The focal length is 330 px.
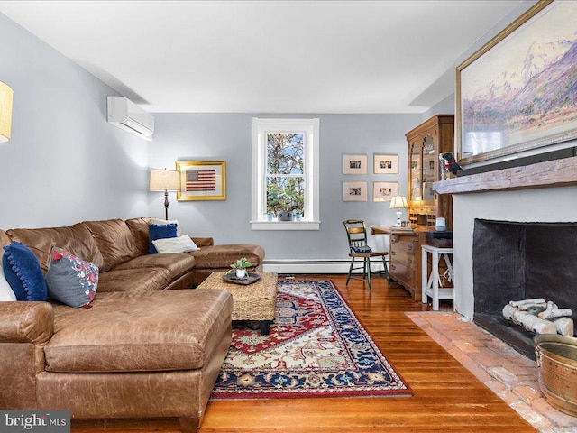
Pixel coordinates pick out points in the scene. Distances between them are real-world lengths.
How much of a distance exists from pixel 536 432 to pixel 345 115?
15.0 ft

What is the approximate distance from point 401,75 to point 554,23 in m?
1.76

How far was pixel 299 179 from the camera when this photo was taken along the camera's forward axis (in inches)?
213

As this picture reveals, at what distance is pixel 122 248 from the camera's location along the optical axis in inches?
144

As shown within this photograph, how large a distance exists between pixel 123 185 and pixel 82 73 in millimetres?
1447

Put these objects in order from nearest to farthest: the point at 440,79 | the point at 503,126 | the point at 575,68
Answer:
the point at 575,68 → the point at 503,126 → the point at 440,79

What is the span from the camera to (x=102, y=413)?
1.50 meters

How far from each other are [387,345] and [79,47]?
379 centimetres

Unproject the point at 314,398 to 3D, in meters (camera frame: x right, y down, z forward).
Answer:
(0.14, 1.01, 1.83)

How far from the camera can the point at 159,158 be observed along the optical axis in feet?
17.0

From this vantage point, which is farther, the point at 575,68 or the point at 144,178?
the point at 144,178

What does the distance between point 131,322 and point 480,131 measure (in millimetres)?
3032

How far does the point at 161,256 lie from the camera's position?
12.3ft

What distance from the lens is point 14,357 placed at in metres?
1.45

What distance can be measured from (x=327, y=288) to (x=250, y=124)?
2.80m

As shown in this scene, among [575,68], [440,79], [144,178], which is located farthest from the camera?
[144,178]

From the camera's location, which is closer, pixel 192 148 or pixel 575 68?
pixel 575 68

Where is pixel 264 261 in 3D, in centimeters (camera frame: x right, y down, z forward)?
(-38, 71, 523)

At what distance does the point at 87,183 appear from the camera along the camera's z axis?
363cm

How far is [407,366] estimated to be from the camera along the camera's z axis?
2.18m

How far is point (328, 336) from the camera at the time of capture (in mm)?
2682

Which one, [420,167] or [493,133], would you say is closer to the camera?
[493,133]

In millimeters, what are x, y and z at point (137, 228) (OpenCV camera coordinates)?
(-1928, 155, 4184)
